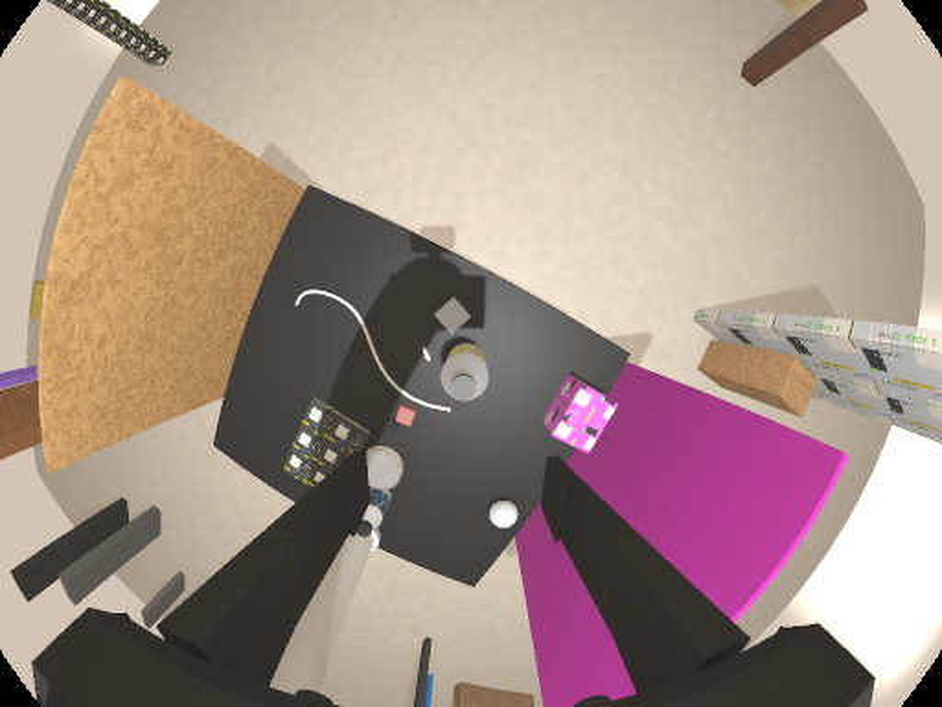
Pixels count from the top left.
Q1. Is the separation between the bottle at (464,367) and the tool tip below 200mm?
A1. Nope.

